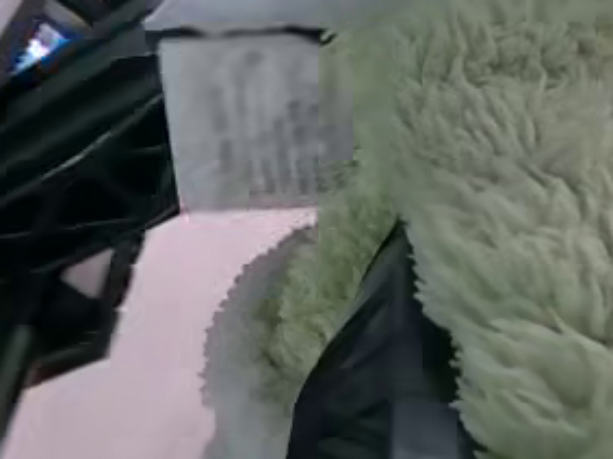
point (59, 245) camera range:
12.9 centimetres
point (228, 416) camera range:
9.7 centimetres
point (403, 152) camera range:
6.8 centimetres
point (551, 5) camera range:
6.4 centimetres
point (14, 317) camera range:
13.0 centimetres
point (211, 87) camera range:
10.2 centimetres
